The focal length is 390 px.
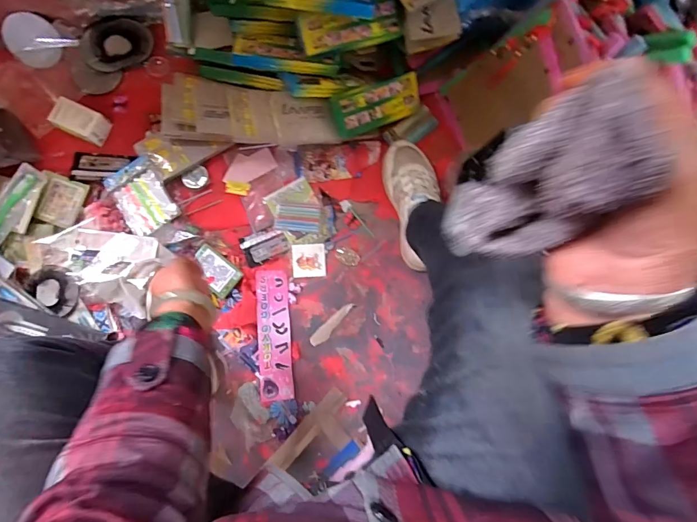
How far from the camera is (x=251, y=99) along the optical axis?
0.66 meters

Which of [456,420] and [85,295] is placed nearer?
[456,420]

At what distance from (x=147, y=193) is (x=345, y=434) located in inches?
21.76

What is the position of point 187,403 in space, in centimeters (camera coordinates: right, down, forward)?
(-13.6, 12.0, 31.5)

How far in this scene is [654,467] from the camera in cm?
21.5

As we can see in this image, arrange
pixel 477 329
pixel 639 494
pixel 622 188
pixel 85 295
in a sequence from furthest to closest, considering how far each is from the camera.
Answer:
pixel 85 295 → pixel 477 329 → pixel 639 494 → pixel 622 188

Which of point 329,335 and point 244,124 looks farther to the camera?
point 329,335

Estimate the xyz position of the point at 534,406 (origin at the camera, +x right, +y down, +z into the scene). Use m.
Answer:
(0.137, 0.109, 0.307)

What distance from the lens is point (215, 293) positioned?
2.258 ft

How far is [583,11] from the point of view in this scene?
0.62 meters

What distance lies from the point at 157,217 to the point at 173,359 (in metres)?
0.43

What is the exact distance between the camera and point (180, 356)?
1.121ft

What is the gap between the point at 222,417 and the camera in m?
0.68

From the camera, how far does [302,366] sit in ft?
2.35

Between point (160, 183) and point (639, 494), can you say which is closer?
point (639, 494)

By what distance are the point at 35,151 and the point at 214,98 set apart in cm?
36.0

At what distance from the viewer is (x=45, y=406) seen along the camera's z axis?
27.6 cm

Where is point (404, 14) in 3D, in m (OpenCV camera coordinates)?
(0.093, -0.430, 0.693)

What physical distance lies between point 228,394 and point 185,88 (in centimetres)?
55.0

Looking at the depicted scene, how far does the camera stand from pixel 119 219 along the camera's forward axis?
0.68m

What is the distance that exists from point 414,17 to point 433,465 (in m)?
0.68

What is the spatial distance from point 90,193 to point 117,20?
0.35 m

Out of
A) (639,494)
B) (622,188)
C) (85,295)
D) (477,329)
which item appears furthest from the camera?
(85,295)
